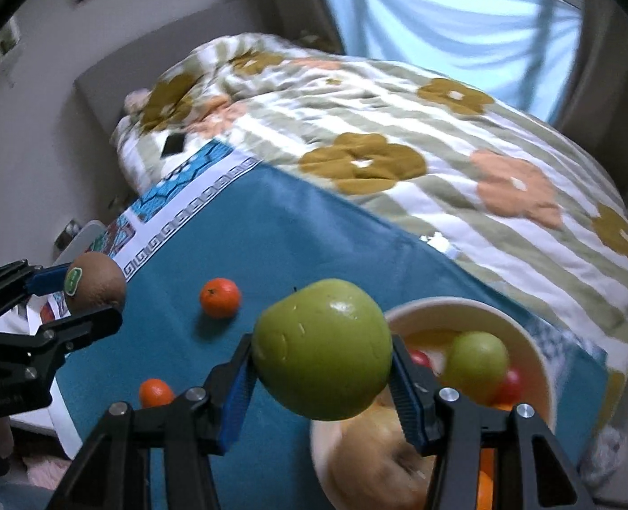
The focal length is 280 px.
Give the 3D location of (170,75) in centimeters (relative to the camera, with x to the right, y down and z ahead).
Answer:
(-54.3, -69.2, 77.3)

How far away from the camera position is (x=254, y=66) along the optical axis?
0.964 metres

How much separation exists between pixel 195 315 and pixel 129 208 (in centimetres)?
24.1

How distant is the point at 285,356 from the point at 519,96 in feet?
4.838

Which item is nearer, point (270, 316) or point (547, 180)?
point (270, 316)

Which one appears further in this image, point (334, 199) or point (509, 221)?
point (509, 221)

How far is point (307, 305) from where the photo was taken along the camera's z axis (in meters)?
0.089

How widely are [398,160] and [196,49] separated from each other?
34.70 inches

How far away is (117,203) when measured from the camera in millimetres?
1089

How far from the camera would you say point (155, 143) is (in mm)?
797

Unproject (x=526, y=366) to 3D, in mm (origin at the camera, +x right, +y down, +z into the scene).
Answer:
(178, 91, 165)

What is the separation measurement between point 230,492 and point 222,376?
179 millimetres

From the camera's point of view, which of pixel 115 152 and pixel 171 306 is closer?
pixel 171 306

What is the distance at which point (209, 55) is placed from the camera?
2.560 feet

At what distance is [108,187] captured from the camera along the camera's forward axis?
3.454 ft

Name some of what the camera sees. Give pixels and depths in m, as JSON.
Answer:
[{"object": "blue cloth", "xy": [274, 243], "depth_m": 0.288}, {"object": "bowl", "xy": [539, 360], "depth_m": 0.156}]

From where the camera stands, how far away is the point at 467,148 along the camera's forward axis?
60.9cm

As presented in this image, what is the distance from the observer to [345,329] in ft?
0.276
